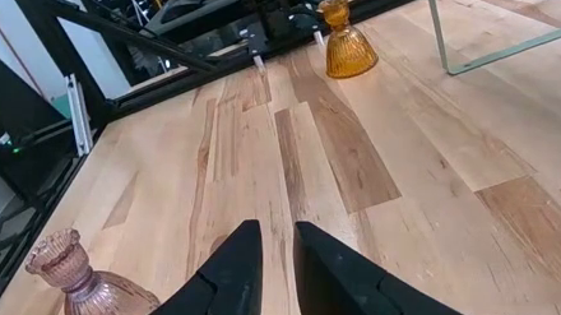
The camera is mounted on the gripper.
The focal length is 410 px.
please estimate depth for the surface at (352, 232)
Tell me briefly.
31.3 centimeters, roughly.
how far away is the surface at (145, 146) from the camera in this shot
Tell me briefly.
The camera is 60.0 centimeters from the surface at (145, 146).
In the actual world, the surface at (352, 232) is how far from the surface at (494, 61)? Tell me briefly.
Roughly 26.4 centimeters.
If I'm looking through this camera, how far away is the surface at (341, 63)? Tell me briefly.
I'd say 54.3 centimeters.
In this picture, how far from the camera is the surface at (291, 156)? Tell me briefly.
Roughly 43.3 centimeters from the viewpoint.
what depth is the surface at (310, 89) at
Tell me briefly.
The camera is 55.3 centimeters from the surface at (310, 89).
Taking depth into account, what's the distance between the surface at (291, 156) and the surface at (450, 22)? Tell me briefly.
Best guess: 31.0 centimeters.
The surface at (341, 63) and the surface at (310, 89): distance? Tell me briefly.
They're about 5.1 centimeters apart.
